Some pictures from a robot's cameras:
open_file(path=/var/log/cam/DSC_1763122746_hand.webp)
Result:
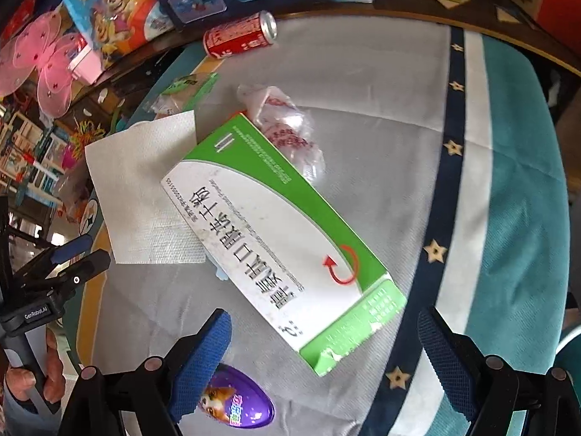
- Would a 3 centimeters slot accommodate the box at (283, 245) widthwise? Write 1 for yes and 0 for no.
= 0
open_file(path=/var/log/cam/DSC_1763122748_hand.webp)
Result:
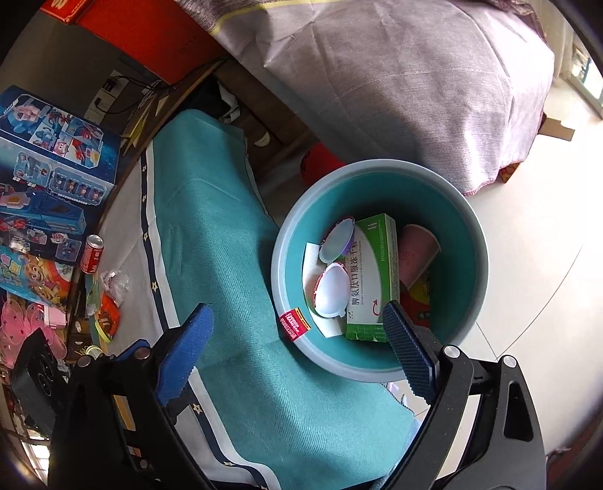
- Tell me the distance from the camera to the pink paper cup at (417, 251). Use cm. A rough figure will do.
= 29
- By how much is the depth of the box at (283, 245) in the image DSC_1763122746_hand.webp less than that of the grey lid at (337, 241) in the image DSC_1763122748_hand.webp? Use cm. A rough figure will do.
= 17
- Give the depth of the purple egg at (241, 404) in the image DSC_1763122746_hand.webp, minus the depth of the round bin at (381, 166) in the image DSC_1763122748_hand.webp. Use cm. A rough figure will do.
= -8
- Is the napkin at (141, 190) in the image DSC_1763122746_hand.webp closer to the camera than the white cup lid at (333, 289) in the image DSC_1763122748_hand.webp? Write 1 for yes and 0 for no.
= 1
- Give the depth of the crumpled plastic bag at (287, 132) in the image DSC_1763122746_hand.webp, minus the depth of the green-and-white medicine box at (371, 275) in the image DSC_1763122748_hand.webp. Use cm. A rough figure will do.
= -10
